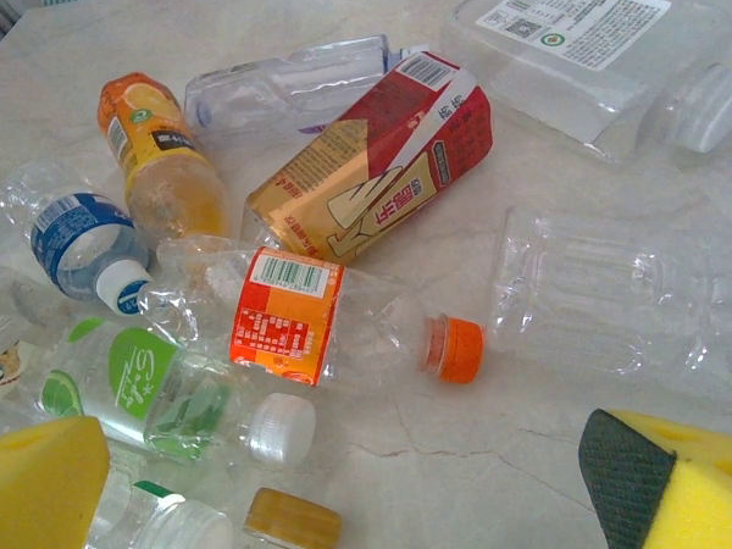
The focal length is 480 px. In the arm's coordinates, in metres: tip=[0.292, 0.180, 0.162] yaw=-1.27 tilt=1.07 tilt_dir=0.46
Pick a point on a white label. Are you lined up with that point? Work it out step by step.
White label: at (281, 273)
Where the gripper would land if lowered vertically: (439, 514)
Offset right in the image ~ -0.050 m
Offset up in the image ~ 0.090 m
Image right, in the arm's axes = (cos(yaw), sin(yaw)) = (cos(-1.27), sin(-1.27)) = (0.296, -0.955)
Image up, in the arm's axes = (-sin(yaw), cos(yaw)) = (0.955, 0.296)
Move = offset right * image right + offset up * image up = -0.050 * (0.296, -0.955) + 0.090 * (0.955, 0.296) = (0.071, 0.074) m
New position = tip + move = (0.292, 0.180) + (0.071, 0.074) = (0.363, 0.254) m
Distance to move = sqrt(0.071**2 + 0.074**2) = 0.103 m
Lined up (within 0.02 m)? 0.103 >= 0.02, so no
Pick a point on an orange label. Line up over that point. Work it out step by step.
Orange label: at (283, 322)
Where the gripper would land if lowered vertically: (439, 514)
Offset right in the image ~ -0.050 m
Offset up in the image ~ 0.069 m
Image right, in the arm's axes = (cos(yaw), sin(yaw)) = (cos(-1.27), sin(-1.27)) = (0.296, -0.955)
Image up, in the arm's axes = (-sin(yaw), cos(yaw)) = (0.955, 0.296)
Move = offset right * image right + offset up * image up = -0.050 * (0.296, -0.955) + 0.069 * (0.955, 0.296) = (0.051, 0.068) m
New position = tip + move = (0.292, 0.180) + (0.051, 0.068) = (0.343, 0.248) m
Distance to move = sqrt(0.051**2 + 0.068**2) = 0.085 m
Lined up already (within 0.02 m)? 0.085 >= 0.02, so no
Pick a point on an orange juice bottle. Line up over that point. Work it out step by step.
Orange juice bottle: at (175, 192)
Where the gripper would land if lowered vertically: (439, 514)
Offset right in the image ~ -0.137 m
Offset up in the image ~ 0.180 m
Image right, in the arm's axes = (cos(yaw), sin(yaw)) = (cos(-1.27), sin(-1.27)) = (0.296, -0.955)
Image up, in the arm's axes = (-sin(yaw), cos(yaw)) = (0.955, 0.296)
Move = offset right * image right + offset up * image up = -0.137 * (0.296, -0.955) + 0.180 * (0.955, 0.296) = (0.131, 0.184) m
New position = tip + move = (0.292, 0.180) + (0.131, 0.184) = (0.423, 0.364) m
Distance to move = sqrt(0.131**2 + 0.184**2) = 0.226 m
Lined up already (within 0.02 m)? 0.226 >= 0.02, so no
